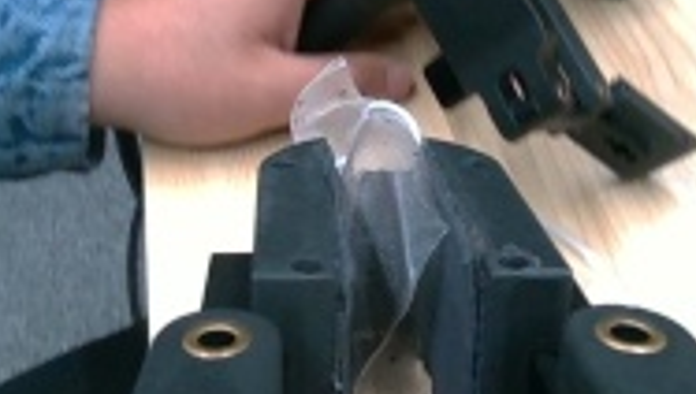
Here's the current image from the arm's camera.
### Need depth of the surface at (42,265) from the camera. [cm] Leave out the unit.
105.4

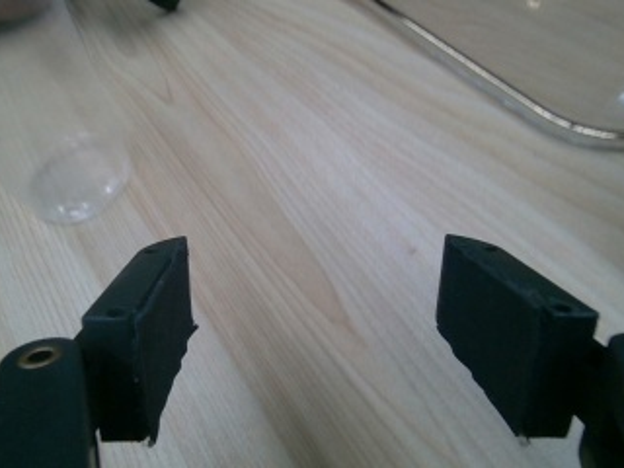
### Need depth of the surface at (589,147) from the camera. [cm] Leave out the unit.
18.7

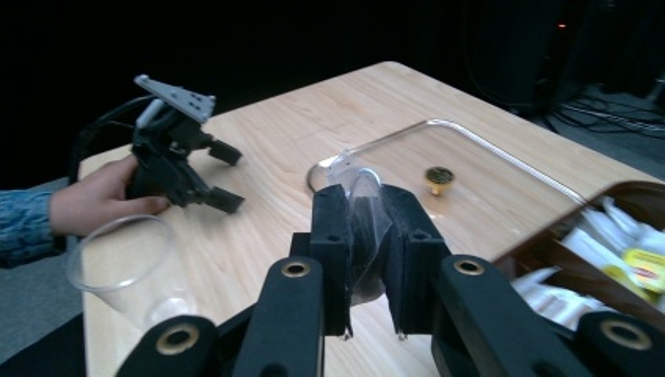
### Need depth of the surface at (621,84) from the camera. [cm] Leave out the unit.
189.9

